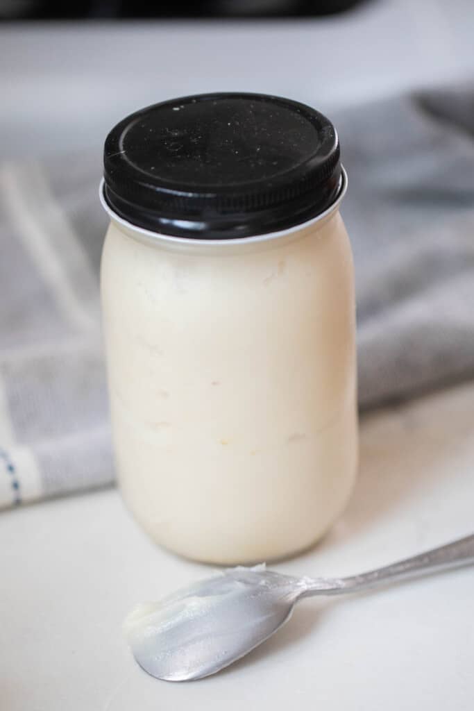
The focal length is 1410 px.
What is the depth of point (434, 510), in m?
0.511
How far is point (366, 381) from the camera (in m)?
0.555
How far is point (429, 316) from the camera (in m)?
0.582
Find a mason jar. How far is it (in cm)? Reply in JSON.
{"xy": [228, 324], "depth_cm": 42.3}
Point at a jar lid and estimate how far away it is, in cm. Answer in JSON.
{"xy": [221, 166], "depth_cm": 42.0}
